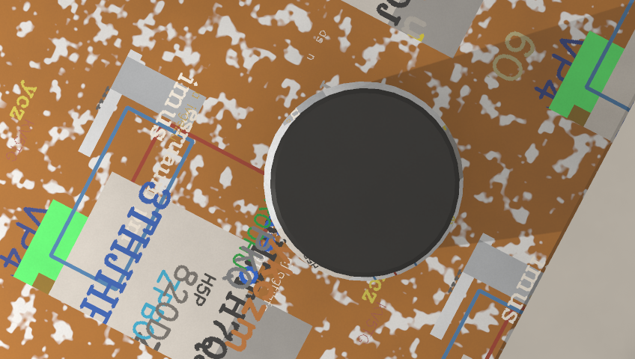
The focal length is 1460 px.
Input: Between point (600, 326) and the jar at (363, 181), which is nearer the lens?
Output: The jar at (363, 181).
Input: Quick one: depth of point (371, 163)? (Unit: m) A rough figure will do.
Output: 0.58 meters.
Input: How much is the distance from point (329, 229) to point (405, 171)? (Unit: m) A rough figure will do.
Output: 0.04 meters.
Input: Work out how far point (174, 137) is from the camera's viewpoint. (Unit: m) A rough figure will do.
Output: 0.71 meters.
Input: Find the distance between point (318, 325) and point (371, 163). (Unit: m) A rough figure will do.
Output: 0.15 meters.
